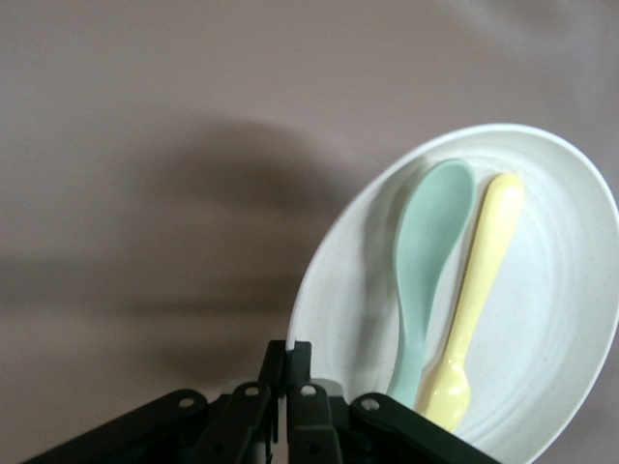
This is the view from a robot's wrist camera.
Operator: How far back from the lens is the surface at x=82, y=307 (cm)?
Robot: 24.0 cm
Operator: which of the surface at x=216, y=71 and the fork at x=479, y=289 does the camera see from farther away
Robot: The surface at x=216, y=71
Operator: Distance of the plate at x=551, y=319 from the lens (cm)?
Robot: 21.1 cm
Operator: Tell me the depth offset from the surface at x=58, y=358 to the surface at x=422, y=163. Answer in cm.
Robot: -8.8 cm
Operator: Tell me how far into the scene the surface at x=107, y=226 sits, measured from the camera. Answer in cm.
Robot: 23.6 cm
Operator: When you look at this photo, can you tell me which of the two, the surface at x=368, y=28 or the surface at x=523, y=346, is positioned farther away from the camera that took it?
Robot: The surface at x=368, y=28
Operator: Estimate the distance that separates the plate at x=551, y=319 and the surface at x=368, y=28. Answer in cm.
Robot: 23.6 cm
